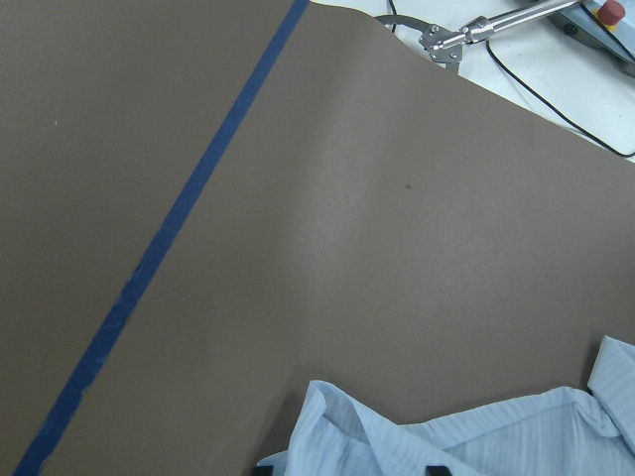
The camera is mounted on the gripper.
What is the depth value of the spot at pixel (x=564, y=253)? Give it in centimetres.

32 centimetres

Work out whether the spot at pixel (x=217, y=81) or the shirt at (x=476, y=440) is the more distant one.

the spot at pixel (x=217, y=81)

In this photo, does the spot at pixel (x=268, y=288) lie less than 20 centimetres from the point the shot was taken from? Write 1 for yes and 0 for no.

0

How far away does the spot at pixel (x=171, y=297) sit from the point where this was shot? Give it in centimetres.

24 centimetres

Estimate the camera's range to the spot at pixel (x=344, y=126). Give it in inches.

12 inches

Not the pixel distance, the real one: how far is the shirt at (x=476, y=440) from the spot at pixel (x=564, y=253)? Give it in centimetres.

15 centimetres

